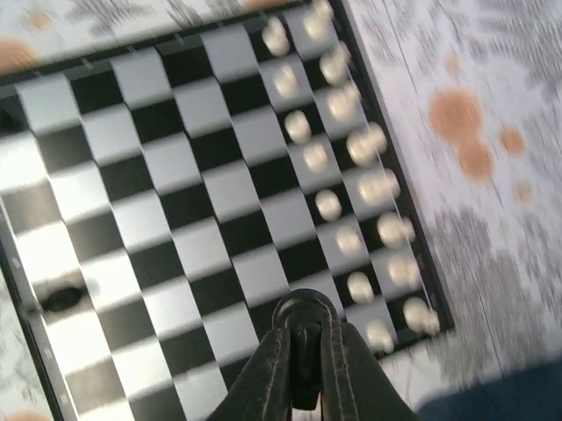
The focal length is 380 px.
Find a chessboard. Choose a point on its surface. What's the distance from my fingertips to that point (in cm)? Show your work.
Where the fingertips would meet: at (312, 347), depth: about 9.5 cm
Chessboard: at (183, 161), depth: about 26.3 cm
Ahead = object depth - fingertip depth = 26.3 - 9.5 = 16.8 cm
Right of the fingertips: about -8.7 cm
Down from the fingertips: about -7.0 cm
Distance = sqrt(ahead^2 + right^2 + down^2) = sqrt(16.8^2 + (-8.7)^2 + (-7.0)^2) = 20.2 cm
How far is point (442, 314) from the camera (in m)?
0.285
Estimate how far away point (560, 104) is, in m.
0.326
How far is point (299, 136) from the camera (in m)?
0.273
